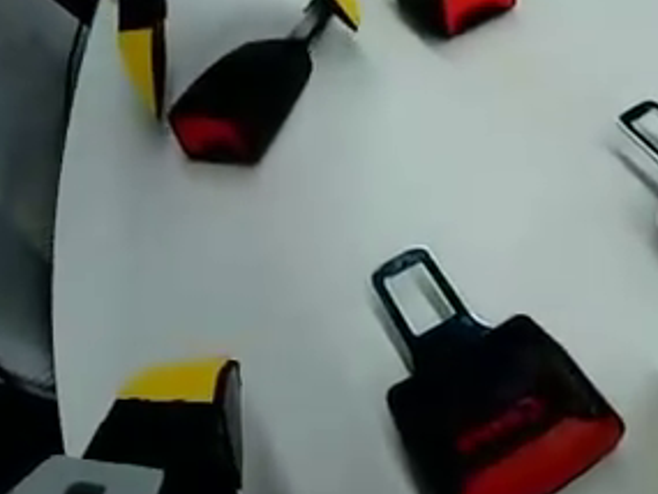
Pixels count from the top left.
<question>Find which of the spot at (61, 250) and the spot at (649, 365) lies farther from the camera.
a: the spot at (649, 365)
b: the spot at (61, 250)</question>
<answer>b</answer>
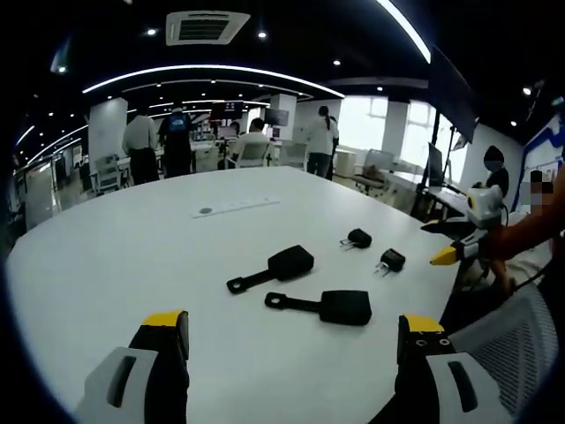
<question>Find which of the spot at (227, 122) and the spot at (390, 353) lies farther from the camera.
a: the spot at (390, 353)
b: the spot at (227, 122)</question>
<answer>b</answer>
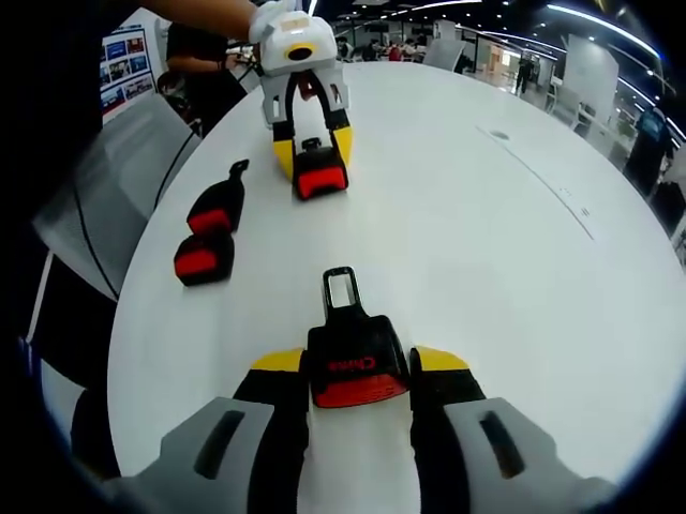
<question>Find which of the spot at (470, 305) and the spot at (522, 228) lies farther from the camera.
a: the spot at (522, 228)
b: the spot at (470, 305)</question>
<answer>a</answer>
